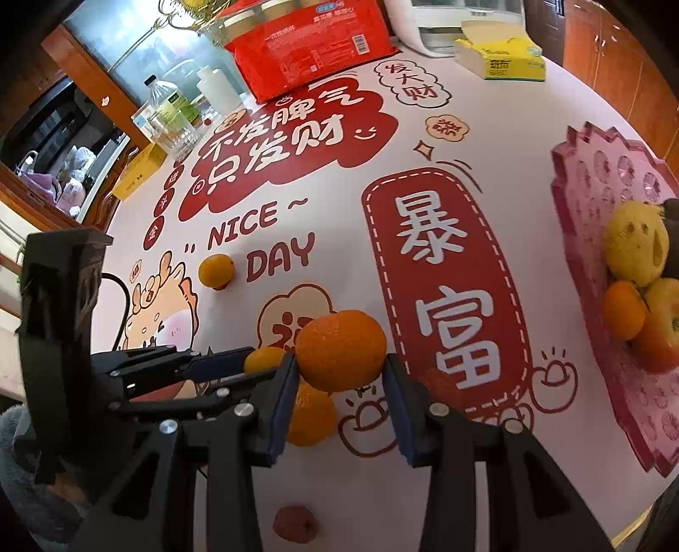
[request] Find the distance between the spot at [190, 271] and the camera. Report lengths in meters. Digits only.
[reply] 0.258
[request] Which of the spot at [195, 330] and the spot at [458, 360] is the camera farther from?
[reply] spot at [195, 330]
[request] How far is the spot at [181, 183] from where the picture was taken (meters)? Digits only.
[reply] 0.355
